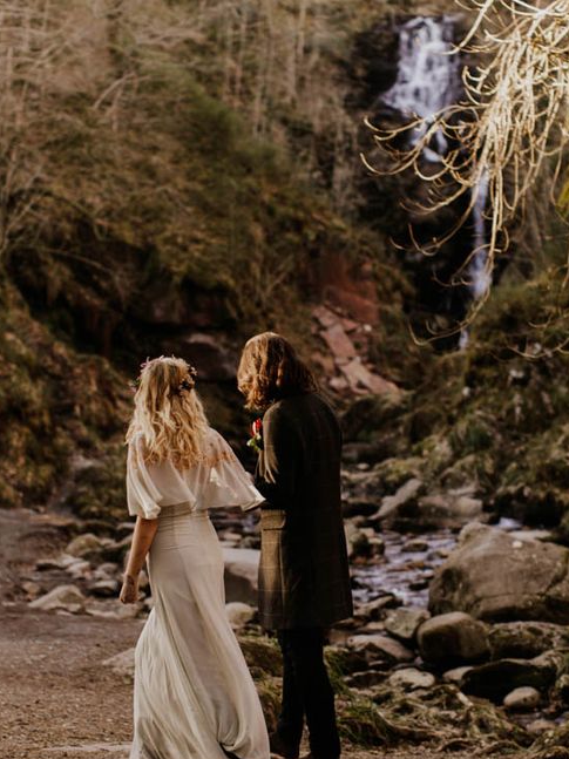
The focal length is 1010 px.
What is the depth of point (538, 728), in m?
7.574
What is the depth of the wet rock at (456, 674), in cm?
871.1
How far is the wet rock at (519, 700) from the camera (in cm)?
807.0
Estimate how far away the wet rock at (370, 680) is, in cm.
880.5
